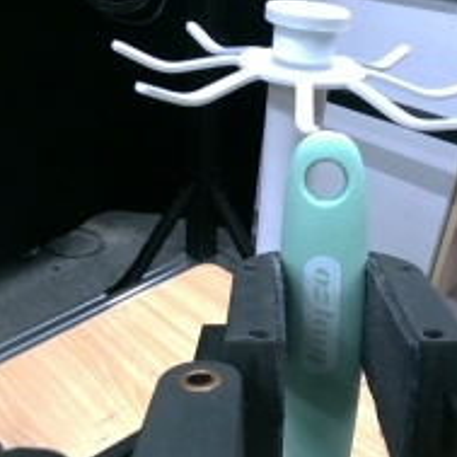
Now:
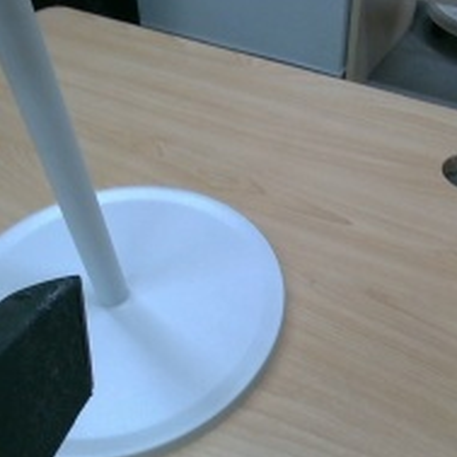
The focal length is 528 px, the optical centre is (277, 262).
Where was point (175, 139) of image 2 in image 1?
hidden
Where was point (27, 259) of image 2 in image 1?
out of view
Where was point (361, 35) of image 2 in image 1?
[448, 261]
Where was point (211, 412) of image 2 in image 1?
out of view
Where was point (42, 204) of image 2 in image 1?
out of view
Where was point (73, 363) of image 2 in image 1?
on the gripper
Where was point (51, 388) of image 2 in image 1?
on the gripper
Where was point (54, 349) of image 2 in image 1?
on the gripper
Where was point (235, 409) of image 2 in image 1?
out of view
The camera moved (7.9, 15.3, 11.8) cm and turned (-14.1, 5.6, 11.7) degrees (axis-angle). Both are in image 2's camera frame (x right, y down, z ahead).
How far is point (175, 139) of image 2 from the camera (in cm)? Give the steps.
In image 1: hidden, so can't triangulate
Depth ≈ 45.6 cm
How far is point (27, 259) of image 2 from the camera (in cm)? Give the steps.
In image 1: out of view, so can't triangulate
Depth ≈ 34.5 cm
